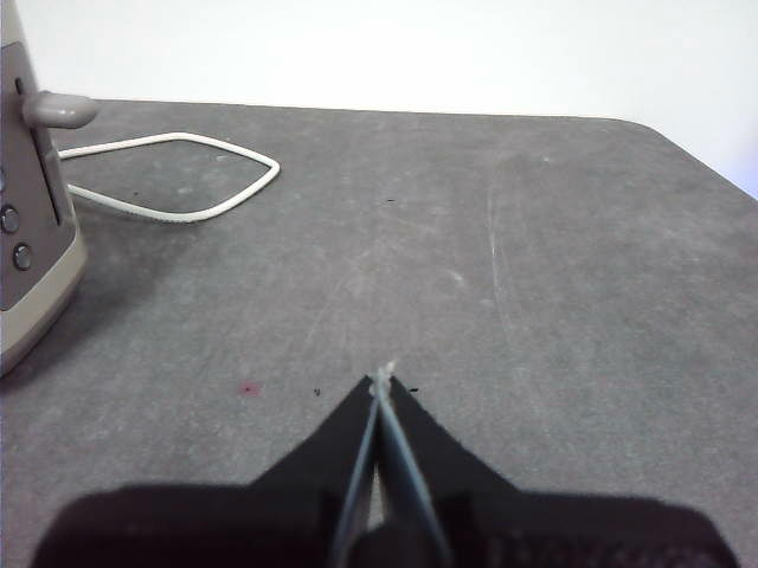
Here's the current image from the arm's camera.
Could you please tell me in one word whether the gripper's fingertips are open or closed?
Closed
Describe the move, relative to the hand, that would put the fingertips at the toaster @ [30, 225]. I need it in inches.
left 7.1 in, up 0.0 in, forward 5.9 in
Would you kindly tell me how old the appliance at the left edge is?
I'm afraid the photo can't tell me how old that appliance is.
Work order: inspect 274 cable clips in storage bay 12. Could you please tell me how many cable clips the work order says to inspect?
The work order says to inspect 274 cable clips.
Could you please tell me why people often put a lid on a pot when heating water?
A lid keeps heat and steam in, so the water boils sooner.
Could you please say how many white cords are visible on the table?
There is one white cord visible on the table.
